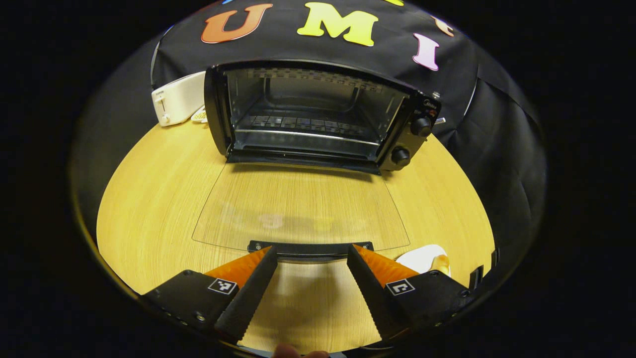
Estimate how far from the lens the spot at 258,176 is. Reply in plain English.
Looking through the camera, the spot at 258,176 is about 9.6 inches away.
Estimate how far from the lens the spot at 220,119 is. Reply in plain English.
Looking through the camera, the spot at 220,119 is about 6.9 inches away.
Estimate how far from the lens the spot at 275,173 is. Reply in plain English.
Looking through the camera, the spot at 275,173 is about 10.0 inches away.
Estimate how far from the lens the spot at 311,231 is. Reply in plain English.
Looking through the camera, the spot at 311,231 is about 7.9 inches away.
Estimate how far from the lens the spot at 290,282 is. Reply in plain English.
Looking through the camera, the spot at 290,282 is about 5.9 inches away.
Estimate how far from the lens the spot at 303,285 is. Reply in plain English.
Looking through the camera, the spot at 303,285 is about 5.9 inches away.
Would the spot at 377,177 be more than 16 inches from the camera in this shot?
no
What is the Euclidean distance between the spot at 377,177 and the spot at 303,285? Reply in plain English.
The estimated distance from the spot at 303,285 to the spot at 377,177 is 9.5 inches.
